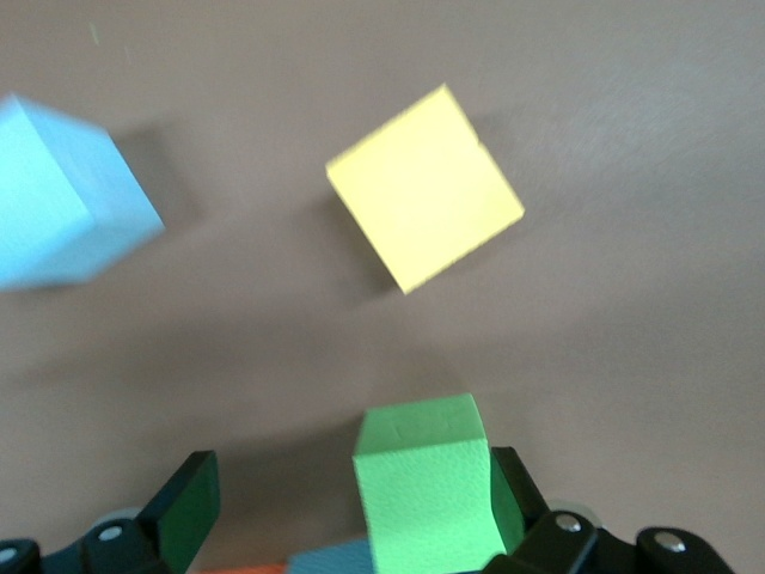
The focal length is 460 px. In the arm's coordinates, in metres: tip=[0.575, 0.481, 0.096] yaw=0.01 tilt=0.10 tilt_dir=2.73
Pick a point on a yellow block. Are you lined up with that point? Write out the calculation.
Yellow block: pixel (423, 188)
Where the gripper would land: (379, 381)
Error right in the image ≈ 0.025 m
Error up in the image ≈ 0.099 m
Image right, in the arm's axes = (cos(yaw), sin(yaw)) = (cos(0.01), sin(0.01)) = (1.000, 0.010)
Image up, in the arm's axes = (-sin(yaw), cos(yaw)) = (-0.010, 1.000)
Move = error right · image right + error up · image up = 0.025 · (1.000, 0.010) + 0.099 · (-0.010, 1.000) = (0.024, 0.099) m
Target = tip + move = (0.575, 0.481) + (0.024, 0.099) = (0.599, 0.580) m
Distance to move = √(0.024² + 0.099²) = 0.102 m
Lined up (within 0.02 m)? 0.102 ≥ 0.02, so no
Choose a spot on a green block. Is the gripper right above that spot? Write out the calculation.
Green block: pixel (421, 459)
Where the gripper would land: (379, 381)
Error right in the image ≈ 0.023 m
Error up in the image ≈ -0.017 m
Image right, in the arm's axes = (cos(yaw), sin(yaw)) = (cos(0.01), sin(0.01)) = (1.000, 0.010)
Image up, in the arm's axes = (-sin(yaw), cos(yaw)) = (-0.010, 1.000)
Move = error right · image right + error up · image up = 0.023 · (1.000, 0.010) + (-0.017) · (-0.010, 1.000) = (0.023, -0.017) m
Target = tip + move = (0.575, 0.481) + (0.023, -0.017) = (0.598, 0.464) m
Distance to move = √(0.023² + (-0.017)²) = 0.029 m
Lined up (within 0.02 m)? 0.029 ≥ 0.02, so no
